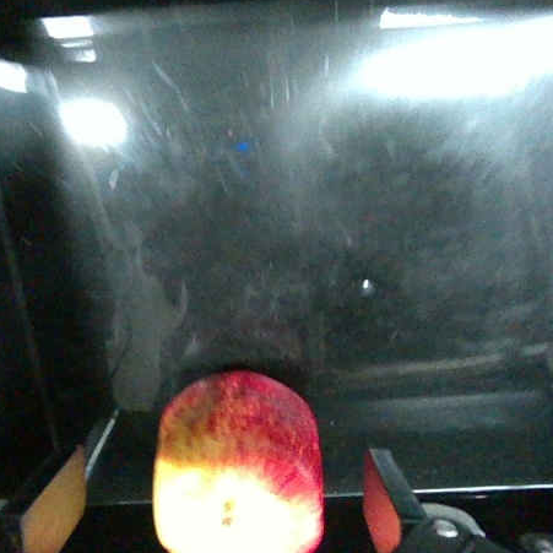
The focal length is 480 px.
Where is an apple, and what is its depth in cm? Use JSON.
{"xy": [238, 486], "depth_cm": 15.3}
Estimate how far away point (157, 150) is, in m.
0.18
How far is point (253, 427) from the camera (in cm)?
16.4
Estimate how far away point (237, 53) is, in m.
0.17
